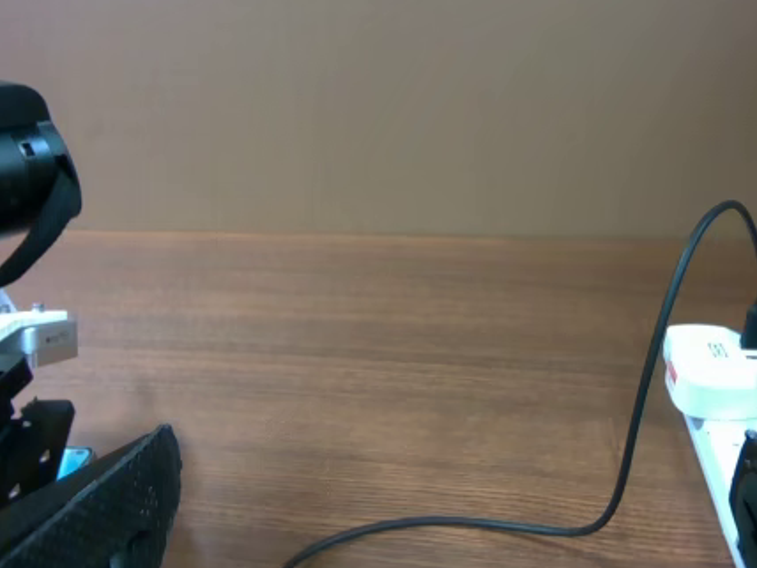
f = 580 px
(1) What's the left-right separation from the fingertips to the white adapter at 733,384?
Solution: 0.156m right to line up with the white adapter at 733,384.
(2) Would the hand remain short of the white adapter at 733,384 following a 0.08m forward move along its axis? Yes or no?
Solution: yes
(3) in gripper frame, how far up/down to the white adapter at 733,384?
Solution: The up/down move of the end effector in its own frame that lines it up with the white adapter at 733,384 is 0.132m down.
